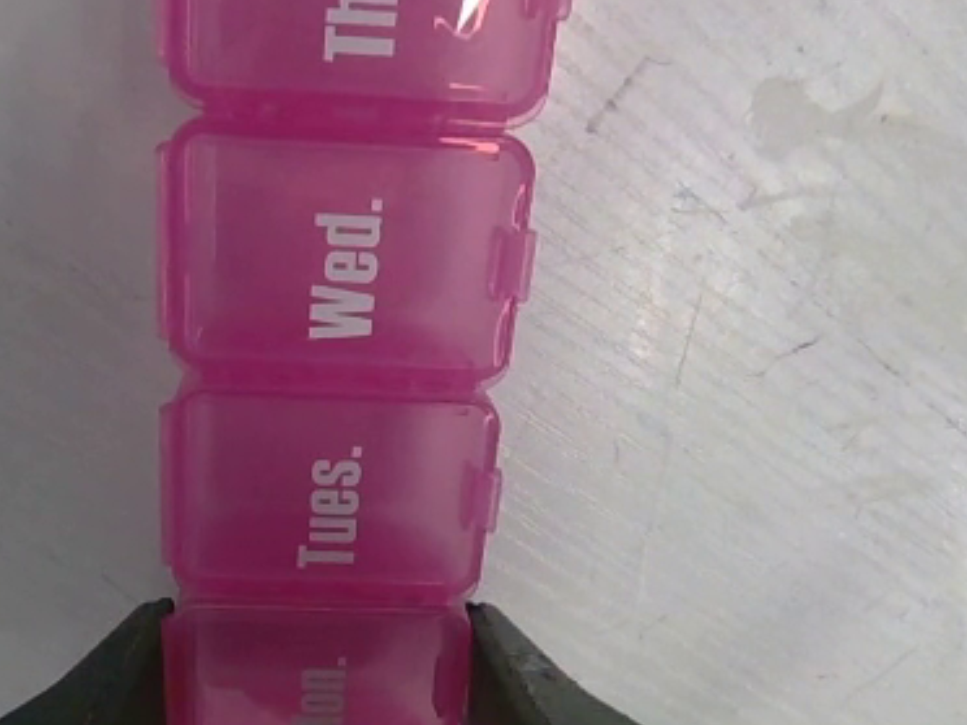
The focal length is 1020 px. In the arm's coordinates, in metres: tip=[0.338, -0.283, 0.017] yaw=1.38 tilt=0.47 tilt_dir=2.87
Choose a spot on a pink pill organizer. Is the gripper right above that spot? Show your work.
Pink pill organizer: at (360, 19)
Where the gripper would land: (322, 627)
Gap right in the picture ≈ 0.004 m
Gap up in the picture ≈ 0.079 m
Picture right, in the arm's axes = (cos(yaw), sin(yaw)) = (cos(1.38), sin(1.38)) = (0.190, 0.982)
Picture up, in the arm's axes = (-sin(yaw), cos(yaw)) = (-0.982, 0.190)
Move = gap right × picture right + gap up × picture up = 0.004 × (0.190, 0.982) + 0.079 × (-0.982, 0.190) = (-0.077, 0.019) m
Goal = tip + move = (0.338, -0.283) + (-0.077, 0.019) = (0.261, -0.264) m
Length of the move = √((-0.077)² + 0.019²) = 0.079 m
Lined up (within 0.02 m)? 0.079 ≥ 0.02, so no
